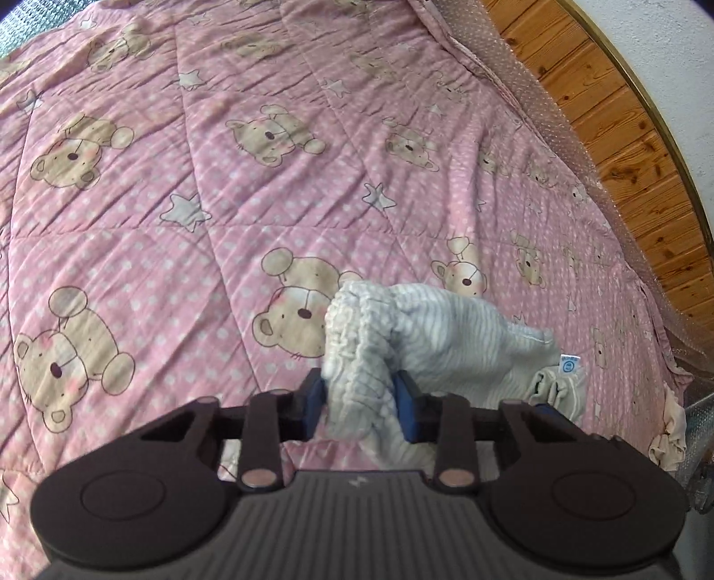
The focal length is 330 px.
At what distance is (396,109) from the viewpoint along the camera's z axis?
0.276m

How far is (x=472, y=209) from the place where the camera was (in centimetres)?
26.0

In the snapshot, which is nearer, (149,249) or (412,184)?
(149,249)

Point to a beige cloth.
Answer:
[670,428]

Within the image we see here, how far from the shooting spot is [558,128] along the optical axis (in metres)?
0.398

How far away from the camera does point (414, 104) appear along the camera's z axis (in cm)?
30.1

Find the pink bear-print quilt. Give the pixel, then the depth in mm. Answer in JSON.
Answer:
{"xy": [188, 188], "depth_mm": 159}

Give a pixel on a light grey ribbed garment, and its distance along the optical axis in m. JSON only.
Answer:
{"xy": [451, 335], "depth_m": 0.160}

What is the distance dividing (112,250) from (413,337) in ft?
0.507

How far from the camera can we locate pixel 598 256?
437 mm

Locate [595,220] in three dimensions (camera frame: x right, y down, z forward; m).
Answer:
(0.417, -0.146, 0.466)

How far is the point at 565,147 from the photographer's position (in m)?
0.421

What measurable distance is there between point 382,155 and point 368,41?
208 millimetres

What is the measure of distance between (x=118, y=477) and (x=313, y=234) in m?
0.162

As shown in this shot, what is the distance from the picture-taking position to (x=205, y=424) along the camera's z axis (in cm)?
7.8

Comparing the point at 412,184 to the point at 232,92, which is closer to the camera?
the point at 232,92

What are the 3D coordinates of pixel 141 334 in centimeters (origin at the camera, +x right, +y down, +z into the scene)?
(-9.8, 1.4, 12.7)

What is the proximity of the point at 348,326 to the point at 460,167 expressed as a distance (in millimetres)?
215

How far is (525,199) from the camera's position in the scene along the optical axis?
0.349m

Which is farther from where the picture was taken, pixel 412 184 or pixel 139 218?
pixel 412 184
